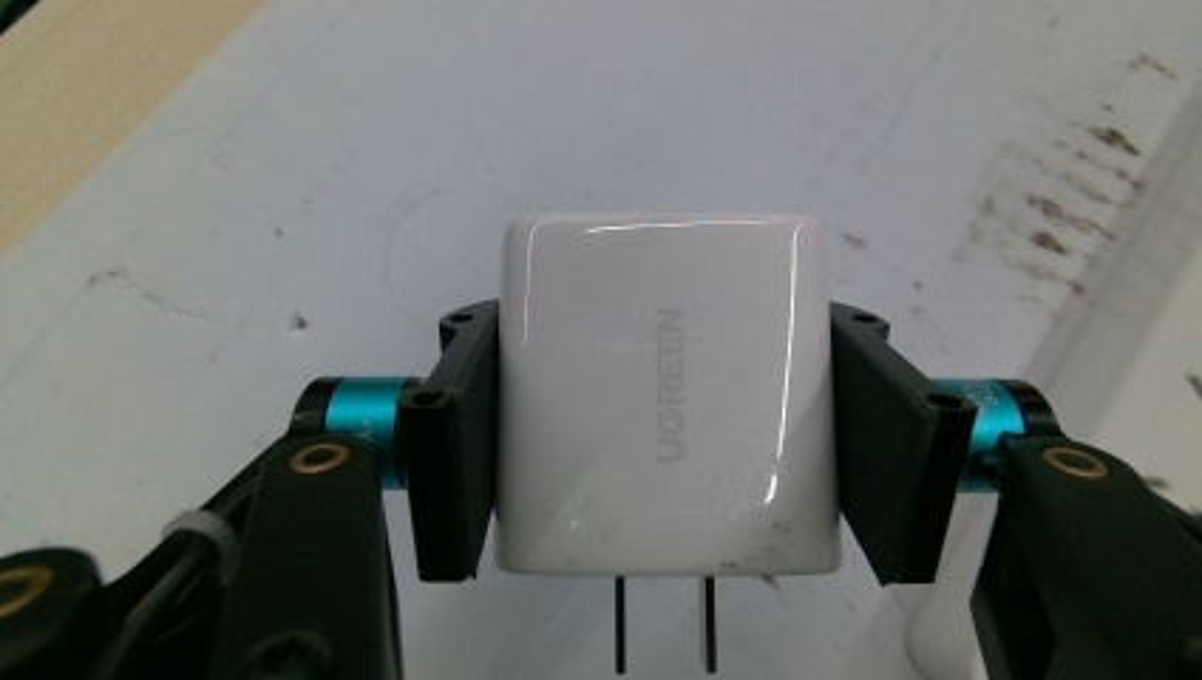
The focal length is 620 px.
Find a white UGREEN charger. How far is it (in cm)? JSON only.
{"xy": [664, 474], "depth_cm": 9.1}
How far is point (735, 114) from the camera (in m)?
0.204
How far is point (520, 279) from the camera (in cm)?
9.8
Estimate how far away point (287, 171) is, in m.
0.202
